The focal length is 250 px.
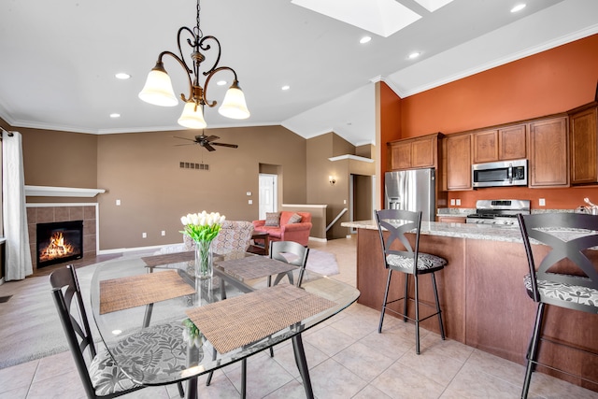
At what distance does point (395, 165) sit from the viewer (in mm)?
4754

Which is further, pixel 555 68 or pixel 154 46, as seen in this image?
pixel 555 68

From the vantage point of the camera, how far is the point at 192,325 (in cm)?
102

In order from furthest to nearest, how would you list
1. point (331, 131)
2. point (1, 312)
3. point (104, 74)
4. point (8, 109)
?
point (331, 131) → point (8, 109) → point (104, 74) → point (1, 312)

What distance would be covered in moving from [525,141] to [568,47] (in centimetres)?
130

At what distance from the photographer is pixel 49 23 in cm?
222

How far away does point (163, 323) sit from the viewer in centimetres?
113

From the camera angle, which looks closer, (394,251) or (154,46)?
(394,251)

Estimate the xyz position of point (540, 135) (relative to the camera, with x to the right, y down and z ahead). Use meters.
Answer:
(3.31, -0.87, 3.47)

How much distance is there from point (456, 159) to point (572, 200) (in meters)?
1.51

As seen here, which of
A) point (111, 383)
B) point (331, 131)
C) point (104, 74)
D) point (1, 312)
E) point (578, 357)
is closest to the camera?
point (111, 383)

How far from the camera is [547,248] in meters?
1.68

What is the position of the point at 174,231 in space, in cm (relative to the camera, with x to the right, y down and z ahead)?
(-302, 77, 612)

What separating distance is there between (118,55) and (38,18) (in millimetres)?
722

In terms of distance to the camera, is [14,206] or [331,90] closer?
[14,206]

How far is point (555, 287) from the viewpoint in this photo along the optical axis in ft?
4.49

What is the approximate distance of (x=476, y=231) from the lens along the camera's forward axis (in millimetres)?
1914

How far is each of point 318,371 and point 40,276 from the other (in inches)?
183

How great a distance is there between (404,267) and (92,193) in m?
6.05

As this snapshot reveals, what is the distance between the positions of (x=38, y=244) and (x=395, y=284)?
18.9ft

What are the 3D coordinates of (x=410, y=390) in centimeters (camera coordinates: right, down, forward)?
(68, 116, 154)

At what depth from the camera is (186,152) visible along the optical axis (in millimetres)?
6293

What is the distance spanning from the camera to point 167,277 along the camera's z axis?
1529 mm
